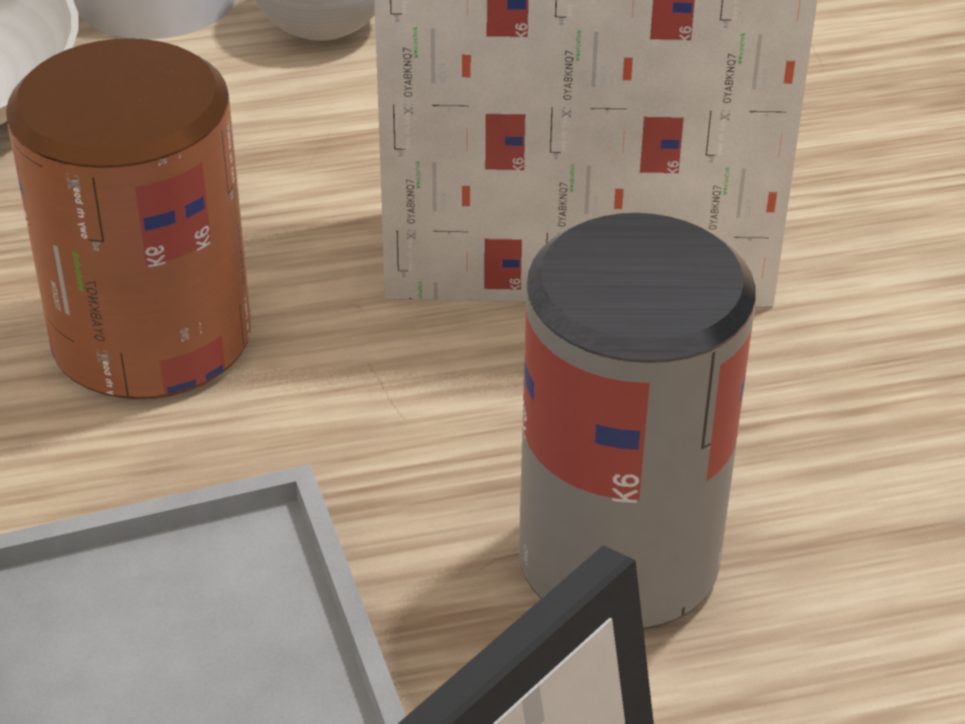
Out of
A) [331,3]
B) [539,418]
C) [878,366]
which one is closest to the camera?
[539,418]

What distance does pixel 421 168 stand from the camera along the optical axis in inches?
26.79

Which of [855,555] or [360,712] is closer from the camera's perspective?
[360,712]

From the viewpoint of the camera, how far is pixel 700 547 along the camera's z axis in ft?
1.908

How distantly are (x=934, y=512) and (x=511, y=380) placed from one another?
15.7 centimetres

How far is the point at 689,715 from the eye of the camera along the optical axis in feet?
1.886

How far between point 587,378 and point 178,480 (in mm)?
183

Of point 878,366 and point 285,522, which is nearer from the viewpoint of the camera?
point 285,522

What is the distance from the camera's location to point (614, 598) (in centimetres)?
35.7

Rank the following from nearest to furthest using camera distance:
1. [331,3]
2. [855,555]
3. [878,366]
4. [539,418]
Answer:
[539,418] → [855,555] → [878,366] → [331,3]

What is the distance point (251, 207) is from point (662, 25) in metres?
0.206

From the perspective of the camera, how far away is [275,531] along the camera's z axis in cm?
62.7

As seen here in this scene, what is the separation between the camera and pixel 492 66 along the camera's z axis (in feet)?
2.136

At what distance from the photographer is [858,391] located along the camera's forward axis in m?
0.685

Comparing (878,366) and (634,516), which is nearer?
(634,516)

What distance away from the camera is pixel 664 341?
52.0 centimetres

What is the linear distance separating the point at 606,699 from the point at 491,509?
0.276 metres

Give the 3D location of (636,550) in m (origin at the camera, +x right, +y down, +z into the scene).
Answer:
(0.047, 0.057, 0.570)

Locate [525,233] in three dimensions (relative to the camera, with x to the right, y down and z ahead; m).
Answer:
(0.016, -0.048, 0.699)

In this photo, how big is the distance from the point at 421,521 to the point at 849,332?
0.187 meters

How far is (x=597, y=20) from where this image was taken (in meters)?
0.638

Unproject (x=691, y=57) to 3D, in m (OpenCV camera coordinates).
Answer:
(0.072, -0.105, 0.647)

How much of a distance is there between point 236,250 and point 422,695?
179 millimetres
